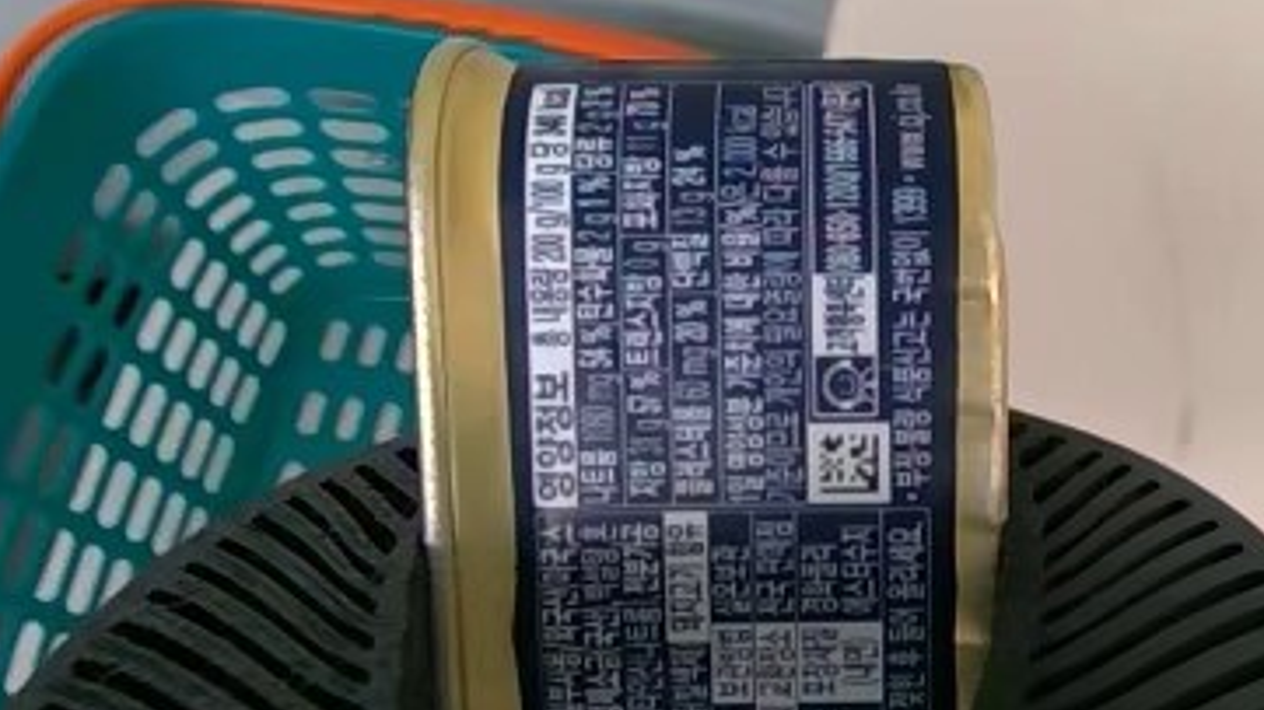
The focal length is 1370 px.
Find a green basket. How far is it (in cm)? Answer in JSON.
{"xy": [159, 323], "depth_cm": 54.0}
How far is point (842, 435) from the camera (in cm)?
11.2
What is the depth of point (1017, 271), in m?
0.42
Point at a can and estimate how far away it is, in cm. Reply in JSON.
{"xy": [709, 278], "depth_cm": 11.1}
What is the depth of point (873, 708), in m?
0.12
